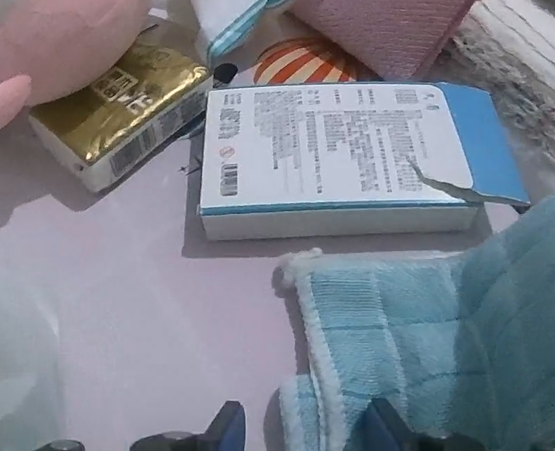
What's the z-distance of the spot at pixel (316, 161) from the camera? Use a full sentence.
The image puts the spot at pixel (316, 161) at a depth of 7.9in.

Determine whether the spot at pixel (308, 144) or the spot at pixel (340, 3) is closer to the camera. Use a full sentence.
In this photo, of the spot at pixel (308, 144) and the spot at pixel (340, 3), the one closer to the camera is the spot at pixel (308, 144).

For the spot at pixel (417, 378) and the spot at pixel (481, 107), whose distance to the camera is larger? Use a full sentence.
Looking at the spot at pixel (417, 378) and the spot at pixel (481, 107), the one further back is the spot at pixel (481, 107).

What's the straight distance from the spot at pixel (283, 270) over to the spot at pixel (340, 3)? Use a full sentence.
The estimated distance from the spot at pixel (340, 3) to the spot at pixel (283, 270) is 5.9in.

closer to camera: the spot at pixel (283, 270) or the spot at pixel (311, 13)? Use a full sentence.
For the spot at pixel (283, 270) versus the spot at pixel (311, 13), closer to the camera is the spot at pixel (283, 270).

